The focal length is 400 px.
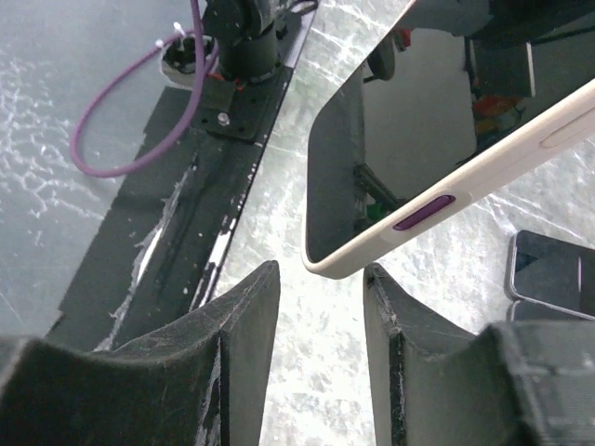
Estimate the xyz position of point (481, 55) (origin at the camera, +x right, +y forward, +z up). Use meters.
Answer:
(0.042, 0.089, 0.039)

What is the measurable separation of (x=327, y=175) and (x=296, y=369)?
24.4cm

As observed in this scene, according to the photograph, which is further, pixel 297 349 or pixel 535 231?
pixel 535 231

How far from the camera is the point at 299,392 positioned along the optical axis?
0.330m

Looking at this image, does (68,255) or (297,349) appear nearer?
(297,349)

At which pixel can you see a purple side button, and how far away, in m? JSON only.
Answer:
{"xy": [423, 212], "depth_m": 0.094}

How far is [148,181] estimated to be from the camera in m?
0.410

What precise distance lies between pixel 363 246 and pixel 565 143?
0.054m

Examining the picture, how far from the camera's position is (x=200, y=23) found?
369mm

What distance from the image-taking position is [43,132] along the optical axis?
0.439m

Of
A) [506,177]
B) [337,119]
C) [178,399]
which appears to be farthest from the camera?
[337,119]

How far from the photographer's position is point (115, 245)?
0.382m

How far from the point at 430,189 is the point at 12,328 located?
387 mm

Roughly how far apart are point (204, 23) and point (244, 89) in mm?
81

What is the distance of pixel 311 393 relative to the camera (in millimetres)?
329

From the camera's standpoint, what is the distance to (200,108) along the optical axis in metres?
0.440

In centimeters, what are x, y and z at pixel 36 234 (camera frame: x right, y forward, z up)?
(-23.6, 39.0, -1.1)

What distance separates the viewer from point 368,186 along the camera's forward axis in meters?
0.113
